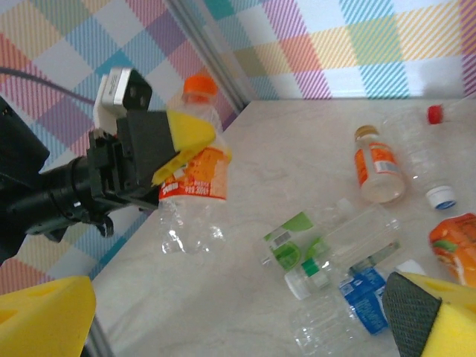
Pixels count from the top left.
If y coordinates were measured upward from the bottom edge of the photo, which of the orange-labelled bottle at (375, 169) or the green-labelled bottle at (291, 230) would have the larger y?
the orange-labelled bottle
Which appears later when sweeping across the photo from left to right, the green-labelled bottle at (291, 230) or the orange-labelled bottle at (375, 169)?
the orange-labelled bottle
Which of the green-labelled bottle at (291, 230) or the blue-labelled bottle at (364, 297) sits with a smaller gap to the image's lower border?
the blue-labelled bottle
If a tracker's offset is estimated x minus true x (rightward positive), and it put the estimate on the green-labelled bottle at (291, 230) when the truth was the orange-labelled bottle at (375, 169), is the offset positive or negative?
negative
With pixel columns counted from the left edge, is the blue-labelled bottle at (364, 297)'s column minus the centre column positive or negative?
positive
